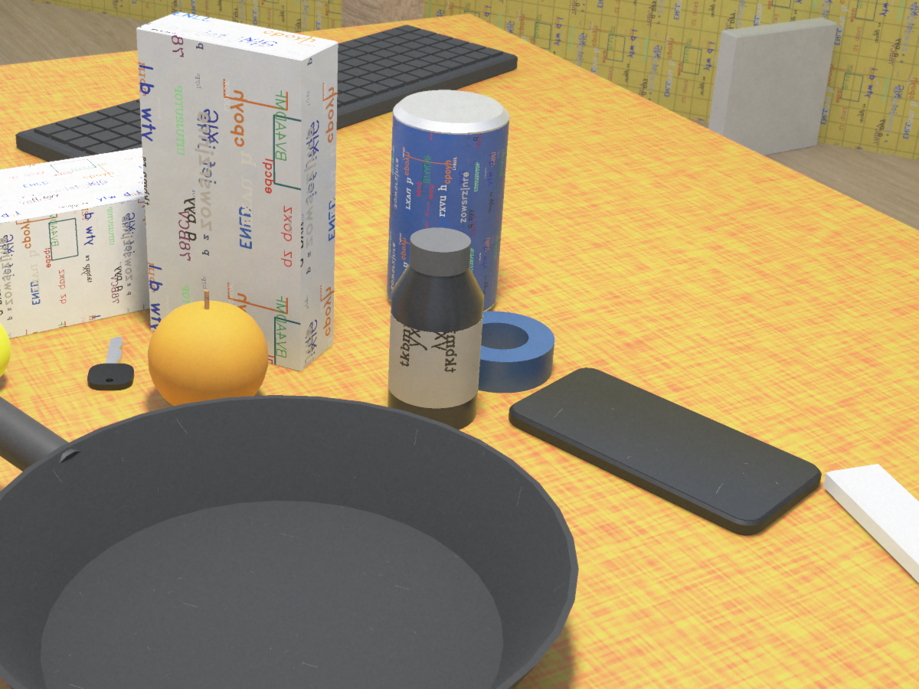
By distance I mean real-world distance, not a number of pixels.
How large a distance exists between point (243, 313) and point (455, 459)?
152 mm

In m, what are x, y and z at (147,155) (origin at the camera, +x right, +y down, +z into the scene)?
(-0.166, -0.100, 0.789)

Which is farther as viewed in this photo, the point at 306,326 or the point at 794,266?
the point at 794,266

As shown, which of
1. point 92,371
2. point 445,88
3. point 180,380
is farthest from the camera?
point 445,88

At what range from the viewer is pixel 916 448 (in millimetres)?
769

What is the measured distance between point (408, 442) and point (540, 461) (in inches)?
3.42

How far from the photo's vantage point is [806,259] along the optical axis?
978 millimetres

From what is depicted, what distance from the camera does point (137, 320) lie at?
0.850m

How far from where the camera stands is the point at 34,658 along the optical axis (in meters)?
0.576

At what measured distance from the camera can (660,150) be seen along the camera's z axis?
1.150m

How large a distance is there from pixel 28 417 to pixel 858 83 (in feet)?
10.063

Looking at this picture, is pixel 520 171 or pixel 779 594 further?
pixel 520 171

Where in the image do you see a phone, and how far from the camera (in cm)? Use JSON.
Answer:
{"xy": [668, 449], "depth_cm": 73.9}

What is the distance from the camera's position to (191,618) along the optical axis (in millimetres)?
609

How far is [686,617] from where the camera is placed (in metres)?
0.633

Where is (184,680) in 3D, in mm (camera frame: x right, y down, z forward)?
(-106, 130, 575)

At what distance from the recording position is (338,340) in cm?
84.1

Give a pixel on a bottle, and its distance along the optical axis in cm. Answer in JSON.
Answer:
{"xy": [436, 330], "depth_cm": 72.9}

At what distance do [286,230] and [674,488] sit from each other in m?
0.239
